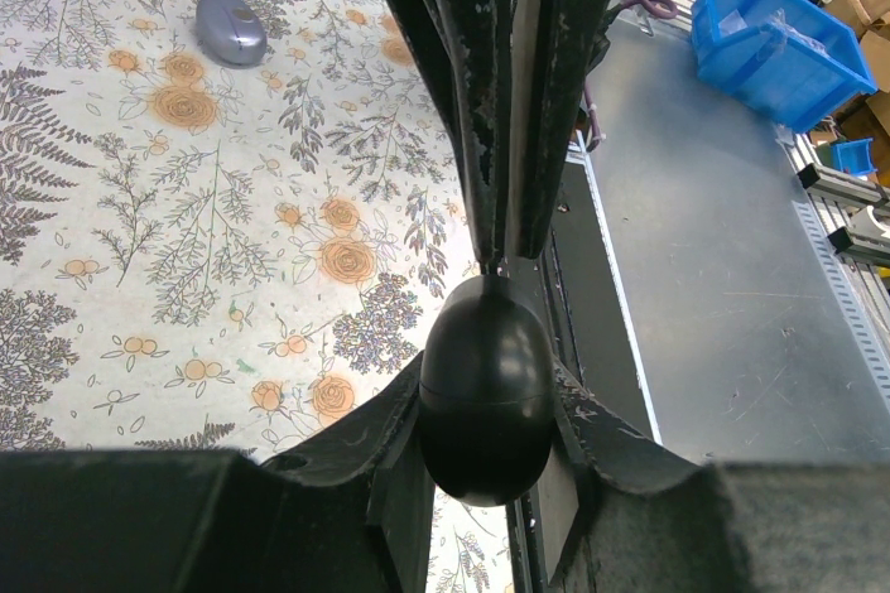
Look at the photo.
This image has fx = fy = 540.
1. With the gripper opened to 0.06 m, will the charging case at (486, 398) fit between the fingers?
yep
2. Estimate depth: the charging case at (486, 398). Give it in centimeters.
It's 8.9 cm away.
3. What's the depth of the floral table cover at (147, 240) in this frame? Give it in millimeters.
It's about 348 mm away.
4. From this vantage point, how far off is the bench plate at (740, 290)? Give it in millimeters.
The depth is 584 mm.
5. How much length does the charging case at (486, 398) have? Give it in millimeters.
Best guess, 43 mm.
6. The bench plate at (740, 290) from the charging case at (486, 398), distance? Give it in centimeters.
56.2 cm
